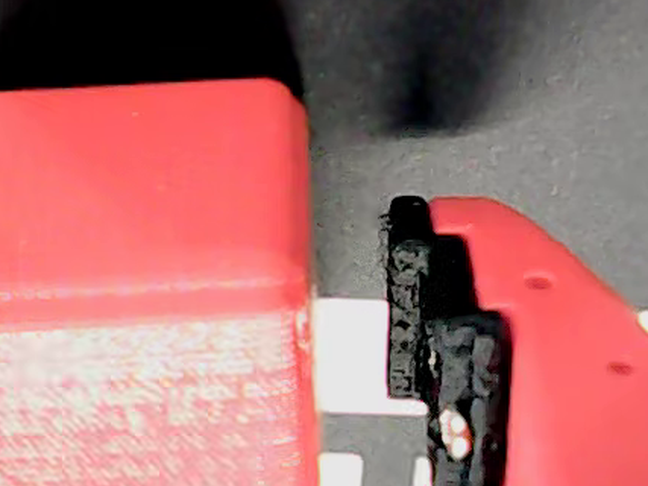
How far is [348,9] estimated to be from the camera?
6.4cm

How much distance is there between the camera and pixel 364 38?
2.56 inches

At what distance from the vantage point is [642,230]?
71 mm

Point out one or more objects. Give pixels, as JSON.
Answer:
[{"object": "red cube", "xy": [113, 325]}]

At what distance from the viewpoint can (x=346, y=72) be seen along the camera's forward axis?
66 mm
